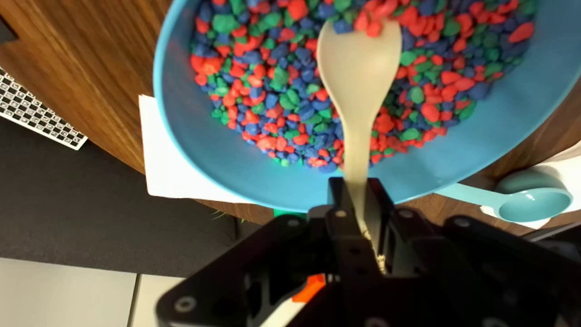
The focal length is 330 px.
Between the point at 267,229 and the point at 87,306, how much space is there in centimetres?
131.0

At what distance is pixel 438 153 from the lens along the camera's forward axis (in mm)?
202

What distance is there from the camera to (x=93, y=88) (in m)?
0.205

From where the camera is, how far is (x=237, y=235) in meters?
1.494

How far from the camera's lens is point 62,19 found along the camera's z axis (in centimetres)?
16.9

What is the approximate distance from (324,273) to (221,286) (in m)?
0.049

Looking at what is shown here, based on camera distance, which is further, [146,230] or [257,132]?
[146,230]

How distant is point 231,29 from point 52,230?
3.810ft

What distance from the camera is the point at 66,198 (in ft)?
3.371

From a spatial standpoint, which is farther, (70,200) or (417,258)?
(70,200)

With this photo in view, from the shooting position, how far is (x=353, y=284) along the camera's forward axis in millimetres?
82

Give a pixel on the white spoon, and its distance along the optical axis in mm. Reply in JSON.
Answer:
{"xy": [356, 86], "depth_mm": 149}

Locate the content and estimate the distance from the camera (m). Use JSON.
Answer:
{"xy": [281, 99], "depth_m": 0.173}

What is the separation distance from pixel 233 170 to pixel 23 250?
115.1 cm

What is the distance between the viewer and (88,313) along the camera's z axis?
1.127 meters

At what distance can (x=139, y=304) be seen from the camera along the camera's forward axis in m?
1.225

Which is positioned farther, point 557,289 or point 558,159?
point 558,159

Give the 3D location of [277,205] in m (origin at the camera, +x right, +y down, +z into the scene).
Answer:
(-0.010, 0.025, 0.208)

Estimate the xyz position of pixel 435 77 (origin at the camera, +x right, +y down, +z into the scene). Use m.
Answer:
(0.071, -0.043, 0.166)
